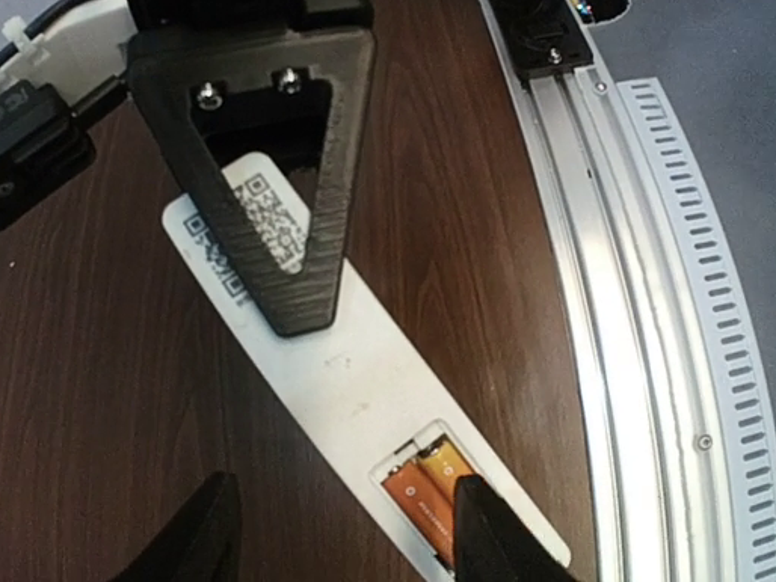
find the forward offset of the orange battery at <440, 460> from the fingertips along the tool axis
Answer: Roughly 22 mm.
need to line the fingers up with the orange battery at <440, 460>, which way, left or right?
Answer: Right.
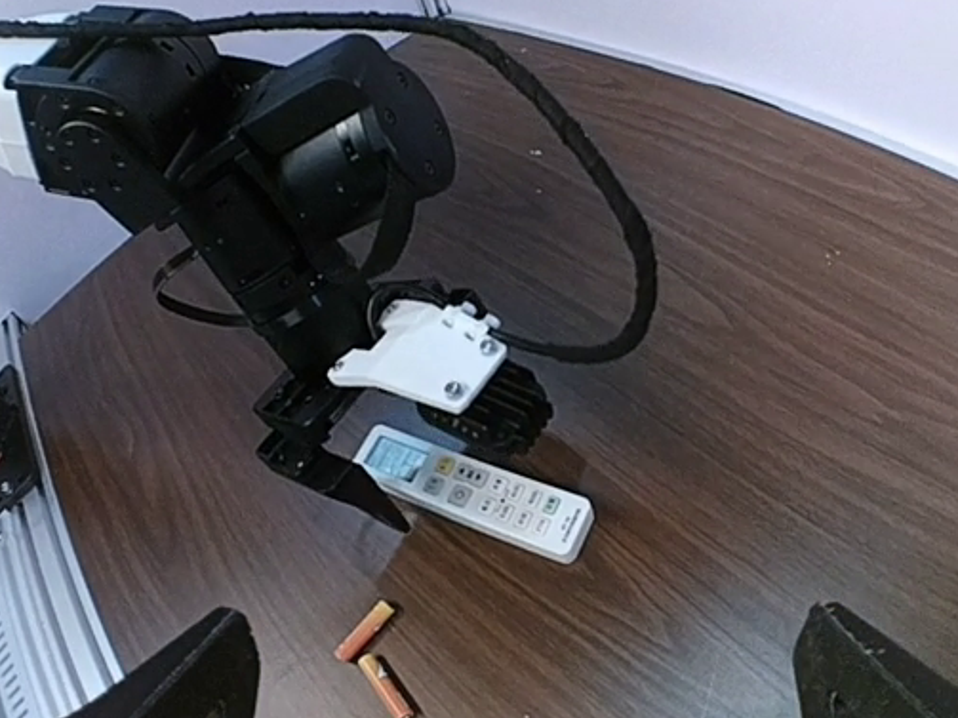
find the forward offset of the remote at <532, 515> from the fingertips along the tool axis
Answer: Roughly 202 mm.
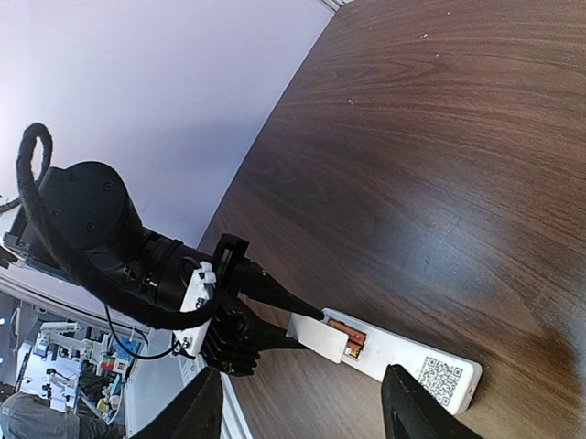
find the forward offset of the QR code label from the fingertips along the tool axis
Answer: Roughly 45 mm.
